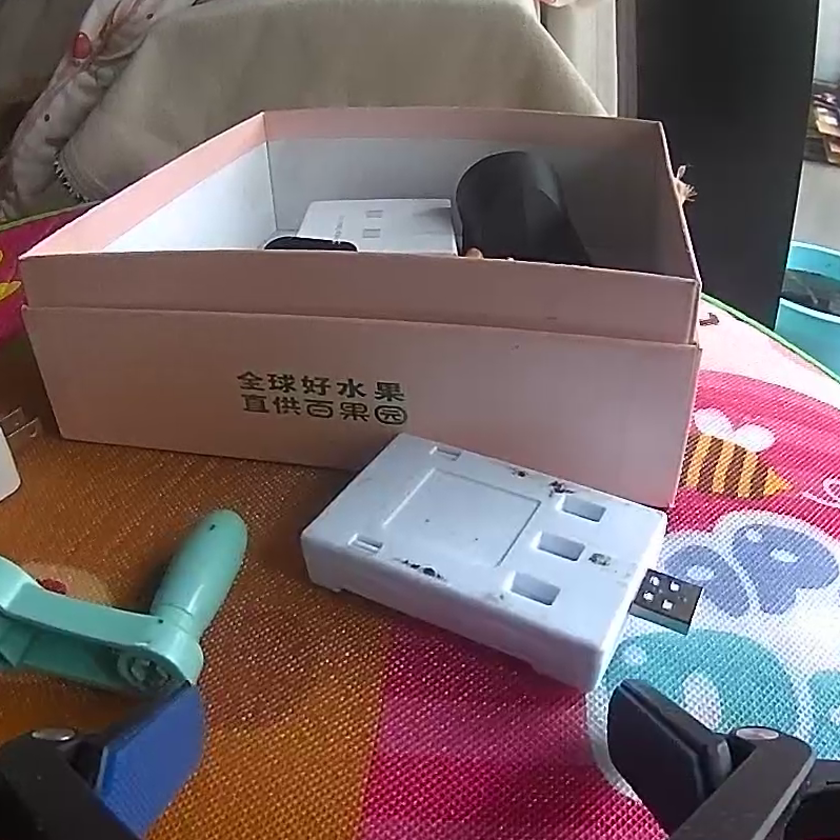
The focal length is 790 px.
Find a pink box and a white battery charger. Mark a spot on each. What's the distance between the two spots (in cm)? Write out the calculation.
Pink box: pixel (172, 335), depth ≈ 21.4 cm
White battery charger: pixel (523, 562), depth ≈ 17.6 cm
Offset in the image plane ≈ 11.1 cm
Depth offset = 21.4 − 17.6 = 3.8 cm
Total distance = √(offset in the image plane² + depth offset²) = √(11.1² + 3.8²) = 11.7 cm
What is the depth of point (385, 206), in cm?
34.2
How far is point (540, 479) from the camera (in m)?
0.198
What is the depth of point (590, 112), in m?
0.412
